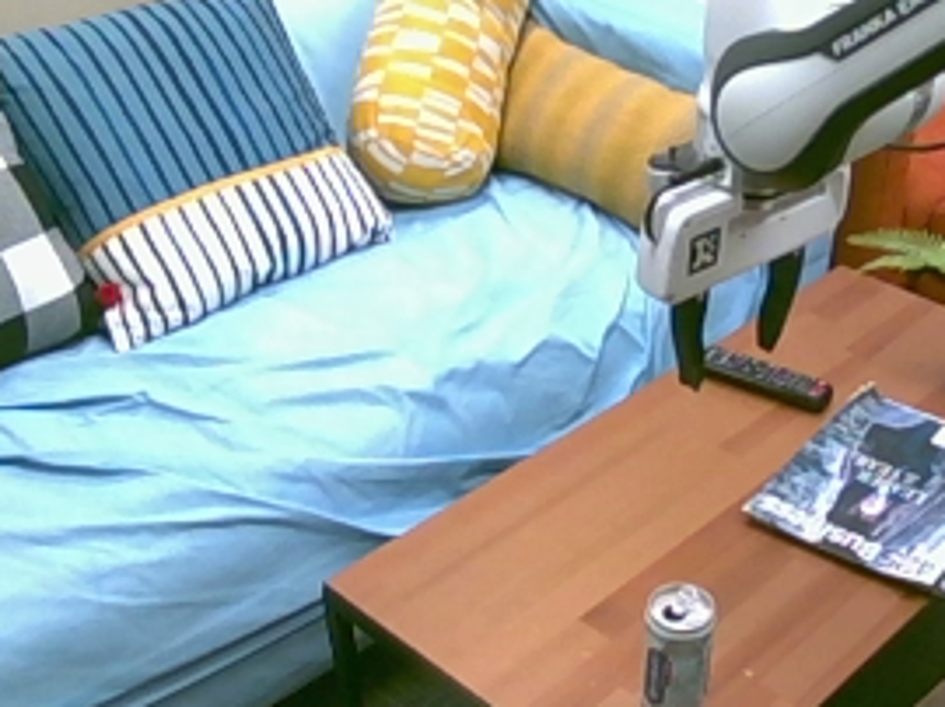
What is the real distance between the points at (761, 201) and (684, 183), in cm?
6.6
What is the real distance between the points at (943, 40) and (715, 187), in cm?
26.5
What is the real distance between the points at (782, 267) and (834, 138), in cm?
28.1
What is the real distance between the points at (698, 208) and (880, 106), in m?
0.20
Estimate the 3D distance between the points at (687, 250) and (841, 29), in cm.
23.6
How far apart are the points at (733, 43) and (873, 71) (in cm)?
16.7
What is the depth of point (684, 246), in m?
0.98
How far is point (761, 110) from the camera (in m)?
0.83
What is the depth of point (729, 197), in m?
0.99
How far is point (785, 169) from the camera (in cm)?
84.3
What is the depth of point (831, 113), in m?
0.81
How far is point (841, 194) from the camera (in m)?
1.08
